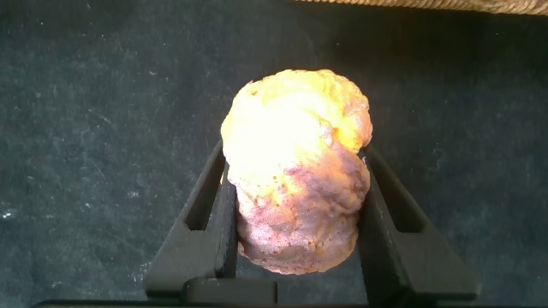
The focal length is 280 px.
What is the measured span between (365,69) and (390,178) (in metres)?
0.047

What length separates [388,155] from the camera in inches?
4.80

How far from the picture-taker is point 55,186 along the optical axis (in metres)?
0.125

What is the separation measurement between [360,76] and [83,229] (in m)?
0.144

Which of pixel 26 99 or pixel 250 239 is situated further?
pixel 26 99

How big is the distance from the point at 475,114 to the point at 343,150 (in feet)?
0.241

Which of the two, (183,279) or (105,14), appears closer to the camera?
(183,279)

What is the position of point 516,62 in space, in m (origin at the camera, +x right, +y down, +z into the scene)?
(0.098, -0.038, 0.111)

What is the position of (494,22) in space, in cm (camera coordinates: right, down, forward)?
(8.7, -5.3, 10.7)

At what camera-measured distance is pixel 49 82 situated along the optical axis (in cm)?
11.3

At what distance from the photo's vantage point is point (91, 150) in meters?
0.121

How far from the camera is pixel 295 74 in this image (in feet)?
0.305

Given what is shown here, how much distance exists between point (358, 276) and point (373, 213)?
2.71 inches

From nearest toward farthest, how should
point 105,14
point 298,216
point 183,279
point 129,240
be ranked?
point 183,279, point 298,216, point 105,14, point 129,240

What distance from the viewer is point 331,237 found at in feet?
0.302

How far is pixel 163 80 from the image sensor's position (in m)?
0.113

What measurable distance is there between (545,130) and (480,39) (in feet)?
0.167

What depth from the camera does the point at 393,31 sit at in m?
0.108

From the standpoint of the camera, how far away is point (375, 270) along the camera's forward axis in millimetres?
82

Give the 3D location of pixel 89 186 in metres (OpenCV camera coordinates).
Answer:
(-0.083, 0.014, 0.125)

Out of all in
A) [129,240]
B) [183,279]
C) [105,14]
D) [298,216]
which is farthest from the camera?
[129,240]

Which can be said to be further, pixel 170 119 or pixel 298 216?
pixel 170 119
